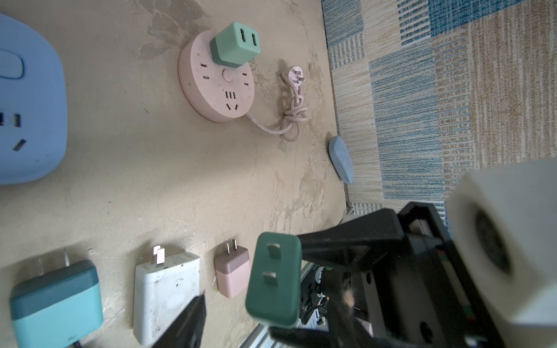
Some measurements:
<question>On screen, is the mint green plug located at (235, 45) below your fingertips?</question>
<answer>No.</answer>
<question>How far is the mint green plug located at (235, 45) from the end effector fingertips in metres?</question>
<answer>0.219 metres.</answer>
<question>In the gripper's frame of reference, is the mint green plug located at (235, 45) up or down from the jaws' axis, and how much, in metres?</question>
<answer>0.105 metres up.</answer>
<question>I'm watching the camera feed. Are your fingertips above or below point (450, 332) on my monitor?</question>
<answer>Above.</answer>
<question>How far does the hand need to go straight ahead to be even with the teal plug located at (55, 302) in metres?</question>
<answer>0.016 metres.</answer>
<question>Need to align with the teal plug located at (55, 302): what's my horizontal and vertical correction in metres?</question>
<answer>0.143 metres to the left, 0.046 metres down.</answer>
